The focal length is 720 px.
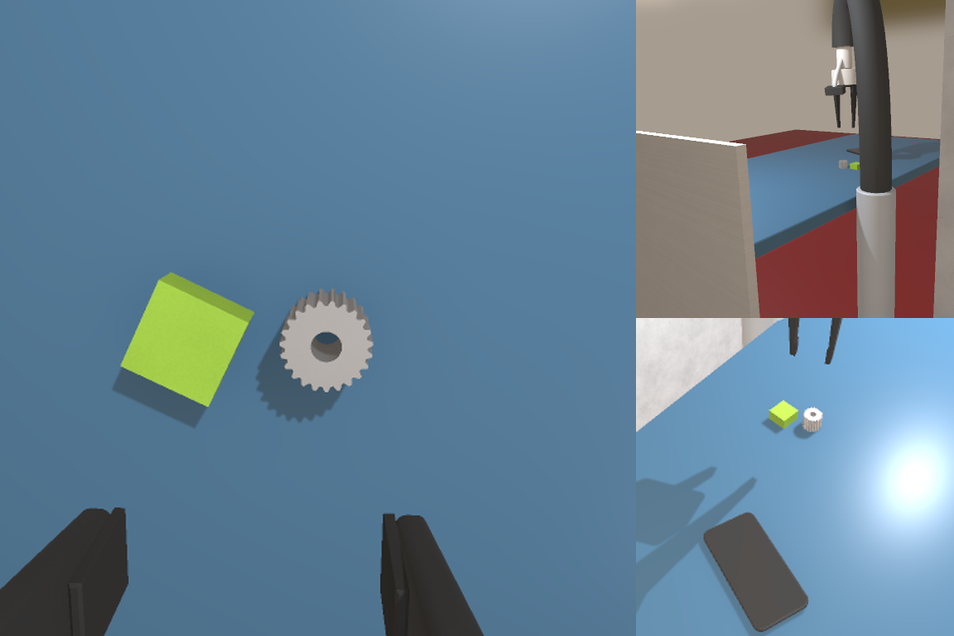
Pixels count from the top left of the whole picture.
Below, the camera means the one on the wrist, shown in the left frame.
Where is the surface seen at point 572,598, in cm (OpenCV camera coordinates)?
(8.9, 9.8, 25.4)

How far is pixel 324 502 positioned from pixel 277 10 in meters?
0.159

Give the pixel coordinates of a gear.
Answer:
(331,355)

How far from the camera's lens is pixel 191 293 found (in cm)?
22.0

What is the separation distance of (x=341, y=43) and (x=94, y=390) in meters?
0.137

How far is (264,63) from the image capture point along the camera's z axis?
22.0cm

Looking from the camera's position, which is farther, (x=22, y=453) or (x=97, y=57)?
(x=22, y=453)

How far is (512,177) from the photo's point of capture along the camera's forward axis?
0.226 metres

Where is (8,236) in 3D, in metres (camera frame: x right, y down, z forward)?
(-0.099, -0.026, 0.233)

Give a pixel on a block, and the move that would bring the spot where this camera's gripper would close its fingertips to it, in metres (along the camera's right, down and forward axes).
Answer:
(187, 338), offset (-0.030, -0.030, 0.108)

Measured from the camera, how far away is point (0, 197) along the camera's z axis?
23.0 centimetres

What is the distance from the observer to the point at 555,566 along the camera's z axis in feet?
0.825

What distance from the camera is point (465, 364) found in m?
0.238

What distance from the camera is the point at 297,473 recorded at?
0.247 meters

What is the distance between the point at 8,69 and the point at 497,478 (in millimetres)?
204

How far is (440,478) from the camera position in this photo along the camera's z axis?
0.246 m

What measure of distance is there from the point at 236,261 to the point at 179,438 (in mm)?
63
